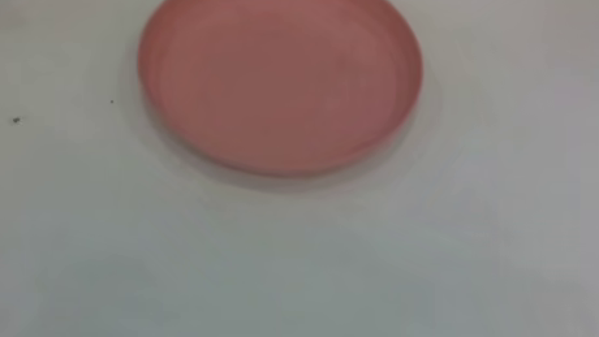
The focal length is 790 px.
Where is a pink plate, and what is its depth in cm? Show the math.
Location: (281, 68)
Edges: (138, 69), (422, 69)
Span in the image = 422 - 138 = 284 px
True span ≈ 20.4 cm
Depth = focal length × true span / span in the image = 790 × 20.4 / 284 = 56.7 cm
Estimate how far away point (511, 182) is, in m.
0.54
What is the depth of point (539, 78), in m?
0.58
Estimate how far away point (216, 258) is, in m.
0.50
